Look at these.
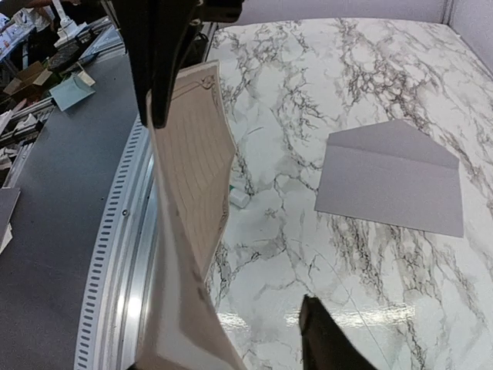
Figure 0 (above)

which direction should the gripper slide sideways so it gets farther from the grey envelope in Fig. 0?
Left
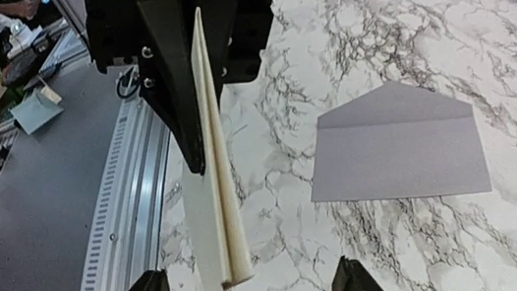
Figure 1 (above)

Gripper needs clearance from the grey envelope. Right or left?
Left
